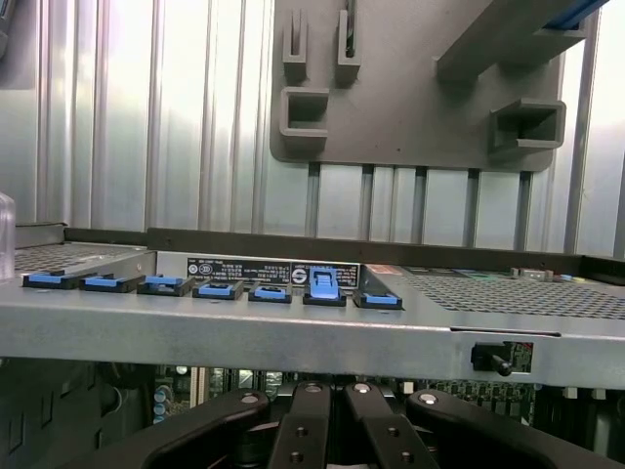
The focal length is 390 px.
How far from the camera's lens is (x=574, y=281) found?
24.6 cm

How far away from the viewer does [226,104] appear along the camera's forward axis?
27.9 cm

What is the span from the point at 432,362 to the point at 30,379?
6.24 inches

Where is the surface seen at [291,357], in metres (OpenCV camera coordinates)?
(-0.006, 0.036, 0.119)

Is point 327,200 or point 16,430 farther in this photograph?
point 327,200

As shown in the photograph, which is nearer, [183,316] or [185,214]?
[183,316]

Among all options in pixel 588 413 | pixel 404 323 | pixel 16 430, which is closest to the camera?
pixel 404 323

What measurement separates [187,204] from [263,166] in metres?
0.062

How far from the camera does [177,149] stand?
279 mm

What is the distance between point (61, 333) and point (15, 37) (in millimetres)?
269

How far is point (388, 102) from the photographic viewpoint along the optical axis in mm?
276

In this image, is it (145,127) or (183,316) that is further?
(145,127)

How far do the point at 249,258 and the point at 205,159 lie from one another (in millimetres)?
80

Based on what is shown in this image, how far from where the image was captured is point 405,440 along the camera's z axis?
0.263 feet

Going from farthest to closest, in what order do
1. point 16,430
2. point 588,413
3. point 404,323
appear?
point 588,413 → point 16,430 → point 404,323

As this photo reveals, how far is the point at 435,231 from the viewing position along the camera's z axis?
0.945ft

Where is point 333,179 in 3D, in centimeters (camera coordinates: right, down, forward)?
(1.6, -4.4, 28.4)

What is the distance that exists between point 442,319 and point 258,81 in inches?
8.68

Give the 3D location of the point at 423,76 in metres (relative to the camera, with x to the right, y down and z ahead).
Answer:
(0.080, -0.117, 0.275)

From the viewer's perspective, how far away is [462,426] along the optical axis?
9.0 centimetres

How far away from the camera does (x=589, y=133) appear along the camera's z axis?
287 mm

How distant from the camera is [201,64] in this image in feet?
0.907

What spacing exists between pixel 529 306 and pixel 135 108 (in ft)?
0.910
